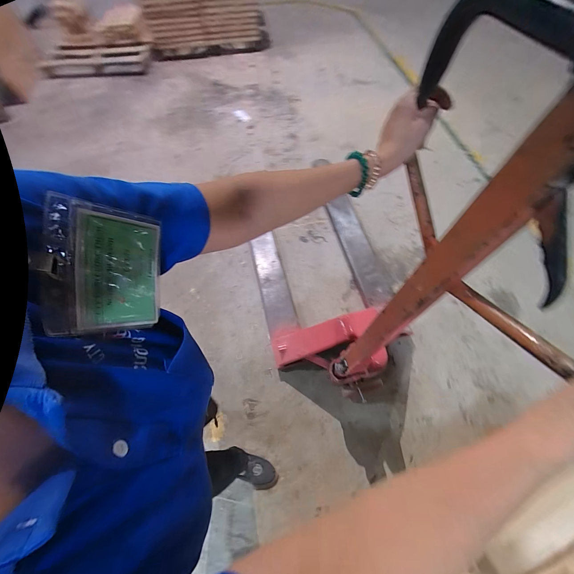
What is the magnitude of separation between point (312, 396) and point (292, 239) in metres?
0.861

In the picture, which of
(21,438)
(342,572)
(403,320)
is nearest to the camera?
(21,438)

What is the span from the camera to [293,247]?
58.91 inches

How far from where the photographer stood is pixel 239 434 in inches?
41.92

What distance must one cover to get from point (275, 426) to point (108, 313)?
1060mm

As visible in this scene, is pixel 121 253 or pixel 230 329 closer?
pixel 121 253

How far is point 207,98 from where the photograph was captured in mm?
1897

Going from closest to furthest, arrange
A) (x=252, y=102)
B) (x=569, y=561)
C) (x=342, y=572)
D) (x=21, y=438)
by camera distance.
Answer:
(x=21, y=438) < (x=342, y=572) < (x=569, y=561) < (x=252, y=102)

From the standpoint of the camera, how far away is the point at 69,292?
0.182 m

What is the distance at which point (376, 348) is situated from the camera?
58.5 centimetres

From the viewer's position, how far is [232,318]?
4.239 feet

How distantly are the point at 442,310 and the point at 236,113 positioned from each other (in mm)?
1880

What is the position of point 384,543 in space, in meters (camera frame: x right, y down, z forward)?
(0.069, 0.181, 0.180)

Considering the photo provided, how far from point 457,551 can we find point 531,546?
2.543ft

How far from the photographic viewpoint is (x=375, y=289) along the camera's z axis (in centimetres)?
133.0

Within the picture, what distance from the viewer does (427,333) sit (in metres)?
1.298

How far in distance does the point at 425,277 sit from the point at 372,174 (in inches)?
6.66

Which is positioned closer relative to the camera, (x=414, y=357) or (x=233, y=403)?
(x=233, y=403)

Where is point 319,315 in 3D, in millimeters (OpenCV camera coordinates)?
(169, 149, 1318)

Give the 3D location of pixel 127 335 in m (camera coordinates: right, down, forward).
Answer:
(-0.135, 0.041, 0.216)

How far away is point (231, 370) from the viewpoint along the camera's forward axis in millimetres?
1187

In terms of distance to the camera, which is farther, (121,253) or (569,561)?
(569,561)

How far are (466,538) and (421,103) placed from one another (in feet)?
1.542
